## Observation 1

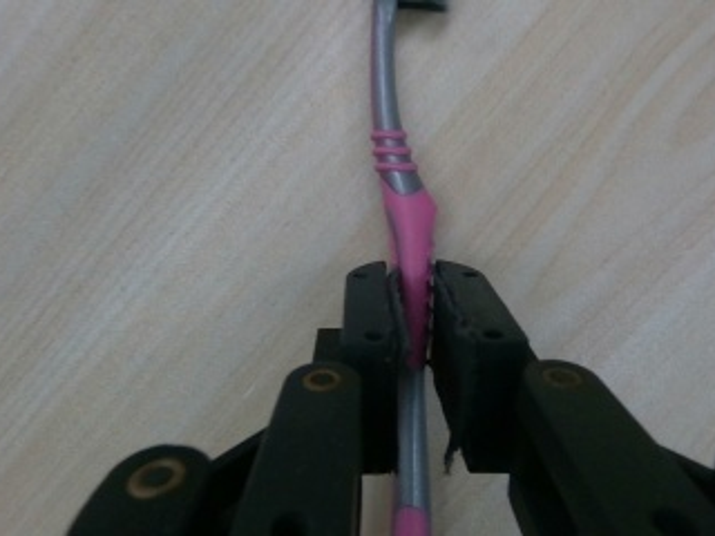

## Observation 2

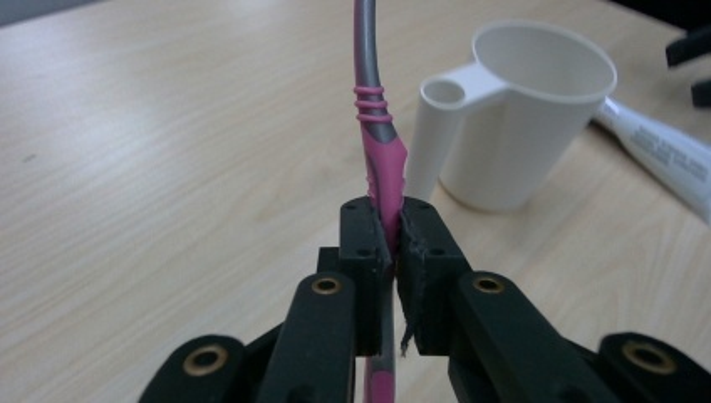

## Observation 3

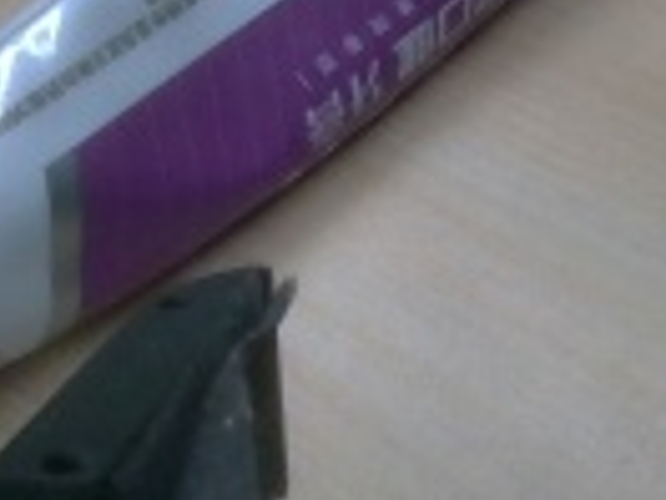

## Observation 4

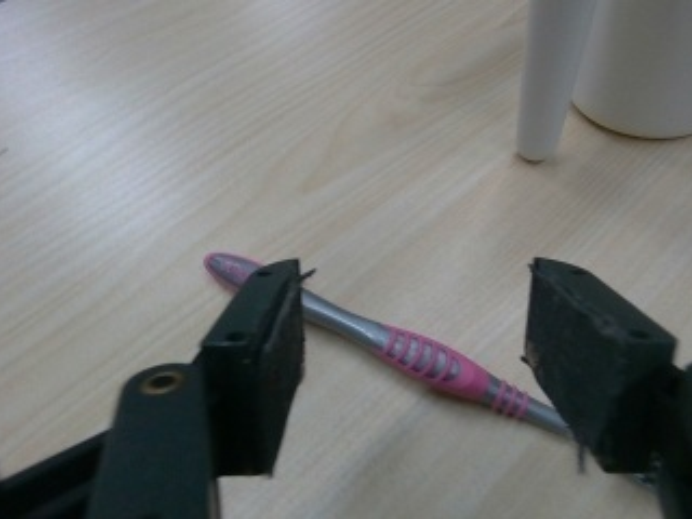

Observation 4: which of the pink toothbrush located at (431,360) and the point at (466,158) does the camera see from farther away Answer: The point at (466,158).
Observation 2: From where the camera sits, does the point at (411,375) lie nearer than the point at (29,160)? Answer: Yes.
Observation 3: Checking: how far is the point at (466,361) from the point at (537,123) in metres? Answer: Approximately 0.037 m.
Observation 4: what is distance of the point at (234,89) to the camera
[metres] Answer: Approximately 0.263 m.
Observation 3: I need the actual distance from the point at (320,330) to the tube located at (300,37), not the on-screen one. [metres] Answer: Approximately 0.037 m.
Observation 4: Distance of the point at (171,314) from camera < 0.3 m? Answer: Yes.
